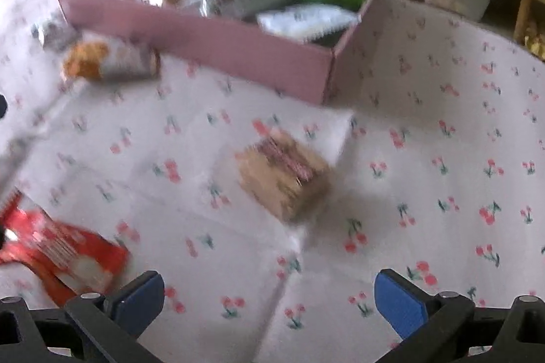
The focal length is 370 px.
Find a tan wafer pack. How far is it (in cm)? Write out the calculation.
Position in the image: (283, 177)
Opposite edges: (251, 145), (316, 203)
Apparent span = √((316 - 251)² + (203 - 145)²) = 87 px
Physical span ≈ 4.5 cm
Distance from the camera = focal length · physical span / apparent span = 370 · 4.5 / 87 = 19.1 cm
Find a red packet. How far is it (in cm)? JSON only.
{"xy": [58, 250], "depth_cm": 15.6}
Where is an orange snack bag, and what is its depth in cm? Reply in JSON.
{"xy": [107, 61], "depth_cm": 23.0}
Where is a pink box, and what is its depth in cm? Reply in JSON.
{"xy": [196, 44], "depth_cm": 23.2}
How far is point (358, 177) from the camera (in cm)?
20.1
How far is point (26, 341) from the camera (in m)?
0.06
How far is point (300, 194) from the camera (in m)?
0.18
